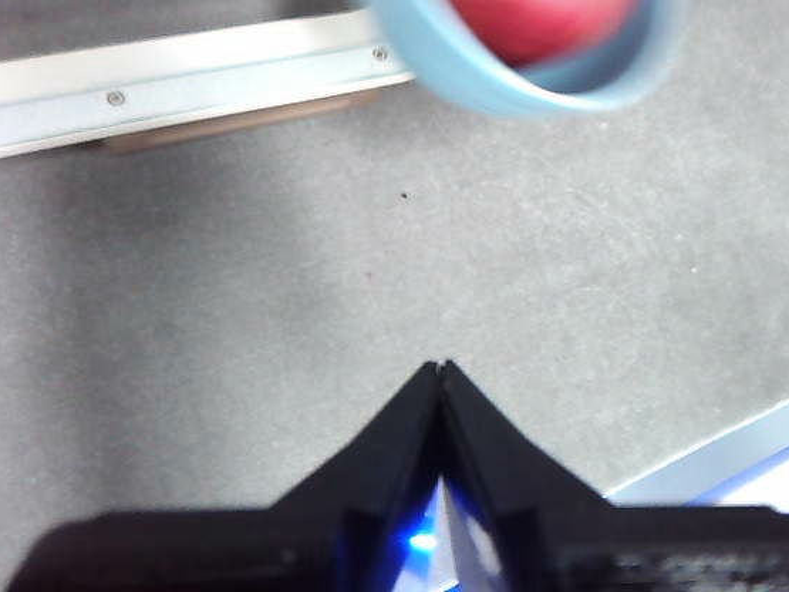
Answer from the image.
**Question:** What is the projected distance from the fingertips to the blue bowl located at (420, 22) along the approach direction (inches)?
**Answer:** Around 5.4 in

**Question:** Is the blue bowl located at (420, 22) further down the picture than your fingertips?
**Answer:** No

